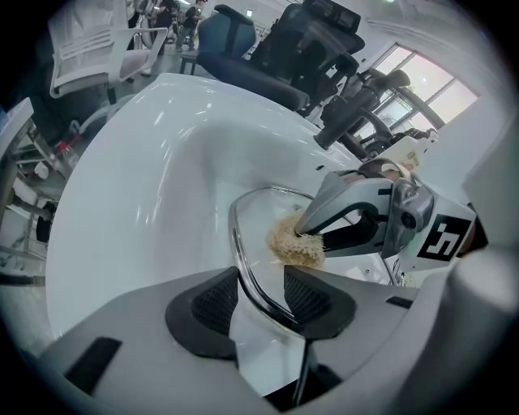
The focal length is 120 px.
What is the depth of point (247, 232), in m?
0.208
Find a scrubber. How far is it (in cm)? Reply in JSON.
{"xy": [293, 242], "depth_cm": 12.4}
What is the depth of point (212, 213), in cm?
18.4
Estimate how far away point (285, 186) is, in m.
0.274
